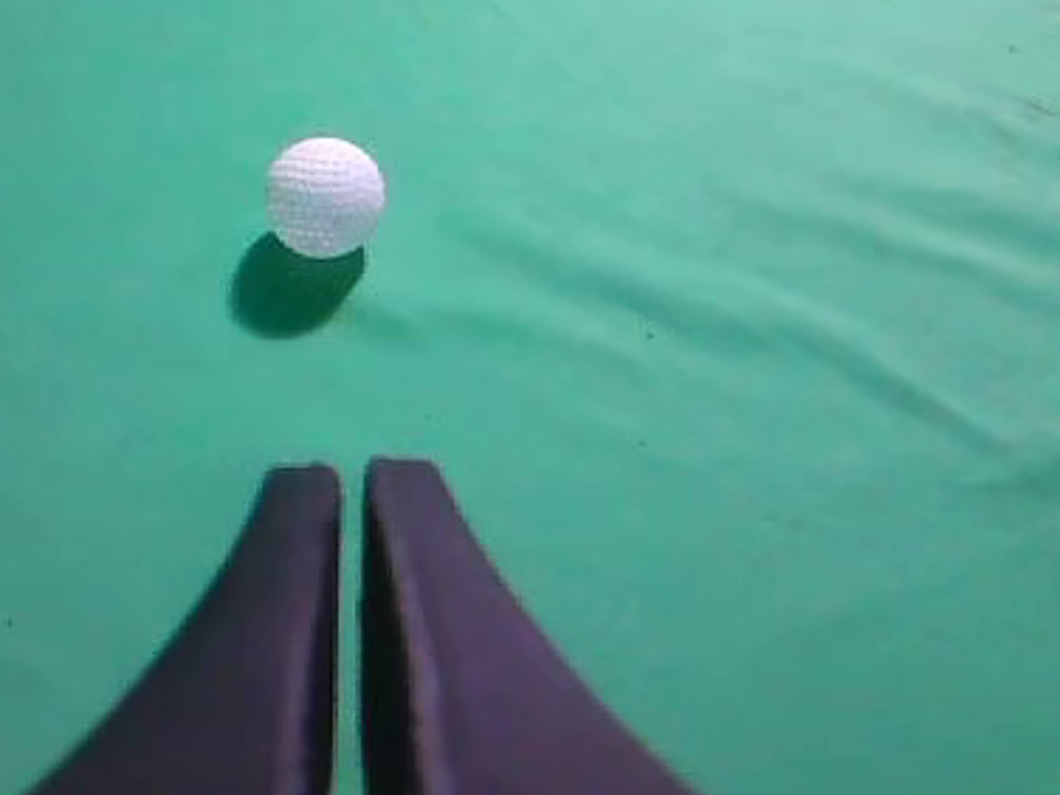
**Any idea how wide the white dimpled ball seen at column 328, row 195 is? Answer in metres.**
0.037 m

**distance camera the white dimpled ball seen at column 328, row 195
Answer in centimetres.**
43.7 cm

